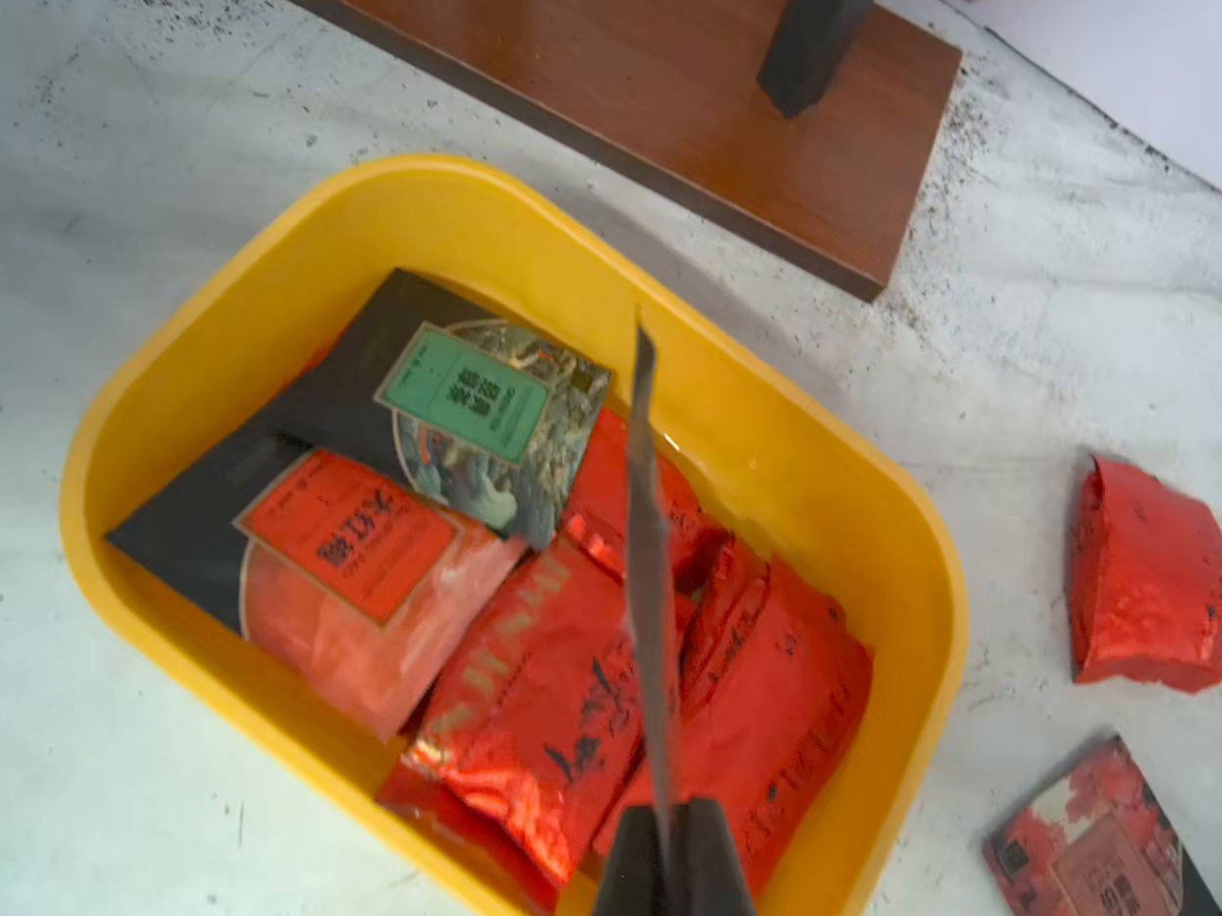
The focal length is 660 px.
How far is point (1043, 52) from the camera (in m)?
0.369
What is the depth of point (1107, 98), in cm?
37.0
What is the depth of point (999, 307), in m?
0.328
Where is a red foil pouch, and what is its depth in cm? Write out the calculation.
Position in the image: (1150, 563)
Edges: (1143, 682), (1160, 482)
Span in the image = sqrt((1160 - 1143)^2 + (682 - 482)^2) = 201 px
True span ≈ 8.1 cm
Distance = focal length * true span / span in the image = 660 * 8.1 / 201 = 26.6 cm
